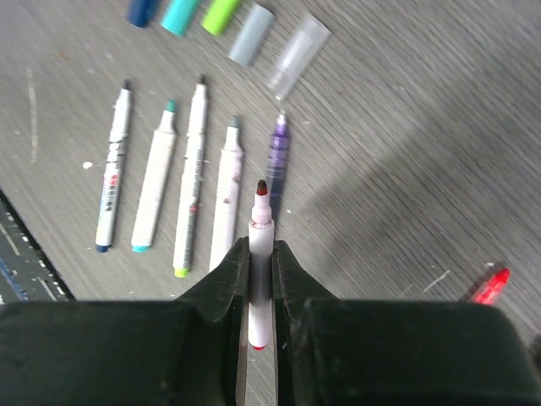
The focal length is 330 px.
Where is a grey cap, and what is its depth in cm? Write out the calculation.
Pixel: (250, 38)
Edge pixels: (241, 30), (263, 41)
Apparent size = sqrt((263 - 241)**2 + (41 - 30)**2) = 25 px
Real size ~ 1.3 cm
Depth = focal length * real size / apparent size = 330 * 1.3 / 25 = 17.2 cm
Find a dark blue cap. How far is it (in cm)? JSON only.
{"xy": [139, 16], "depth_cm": 20.3}
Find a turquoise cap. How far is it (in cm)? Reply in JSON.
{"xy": [175, 21], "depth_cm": 19.2}
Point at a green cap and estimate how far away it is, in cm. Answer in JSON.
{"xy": [216, 27], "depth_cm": 18.3}
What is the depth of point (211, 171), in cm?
21.3
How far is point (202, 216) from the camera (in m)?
0.223
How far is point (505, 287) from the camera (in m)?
0.155
